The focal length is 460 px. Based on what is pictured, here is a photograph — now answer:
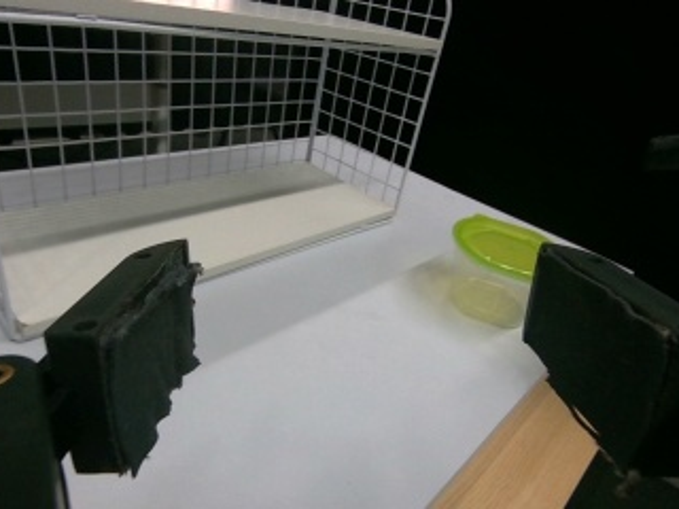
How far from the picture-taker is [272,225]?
0.453 m

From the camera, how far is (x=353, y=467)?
0.257 m

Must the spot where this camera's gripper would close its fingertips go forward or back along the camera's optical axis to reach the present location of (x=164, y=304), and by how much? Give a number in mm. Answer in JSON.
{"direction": "back", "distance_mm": 34}

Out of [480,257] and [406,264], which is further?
[406,264]

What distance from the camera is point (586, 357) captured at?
83 millimetres

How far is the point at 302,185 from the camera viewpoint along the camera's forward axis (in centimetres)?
54.9

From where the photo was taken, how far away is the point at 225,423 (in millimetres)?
264

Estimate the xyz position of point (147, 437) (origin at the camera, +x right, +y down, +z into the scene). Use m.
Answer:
(-0.032, 0.031, 0.075)

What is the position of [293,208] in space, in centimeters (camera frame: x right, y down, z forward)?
(-4.9, -4.9, 49.2)

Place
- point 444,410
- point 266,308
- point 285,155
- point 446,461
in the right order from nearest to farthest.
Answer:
1. point 446,461
2. point 444,410
3. point 266,308
4. point 285,155

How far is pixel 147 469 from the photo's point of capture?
23.0 centimetres

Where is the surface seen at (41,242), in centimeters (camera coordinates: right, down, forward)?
(-23.4, -0.9, 34.9)

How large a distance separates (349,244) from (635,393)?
0.409 m

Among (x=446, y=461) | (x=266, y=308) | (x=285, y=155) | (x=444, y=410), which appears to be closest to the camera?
(x=446, y=461)

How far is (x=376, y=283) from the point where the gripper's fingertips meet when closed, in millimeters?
315

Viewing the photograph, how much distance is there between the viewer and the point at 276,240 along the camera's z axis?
0.429 m

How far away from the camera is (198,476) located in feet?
0.766

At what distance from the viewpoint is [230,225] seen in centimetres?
43.5

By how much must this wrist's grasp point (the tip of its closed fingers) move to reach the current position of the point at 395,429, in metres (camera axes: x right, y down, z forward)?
(0.030, 0.101, 0.173)

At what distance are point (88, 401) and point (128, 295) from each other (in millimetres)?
17

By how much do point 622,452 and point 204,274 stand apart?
33.4cm

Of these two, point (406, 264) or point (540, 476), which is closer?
point (540, 476)

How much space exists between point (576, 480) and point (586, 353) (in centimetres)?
28.3

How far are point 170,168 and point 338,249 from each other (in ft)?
0.747

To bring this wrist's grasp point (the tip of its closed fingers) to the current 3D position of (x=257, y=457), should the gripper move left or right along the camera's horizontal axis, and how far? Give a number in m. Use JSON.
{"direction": "left", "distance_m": 0.049}
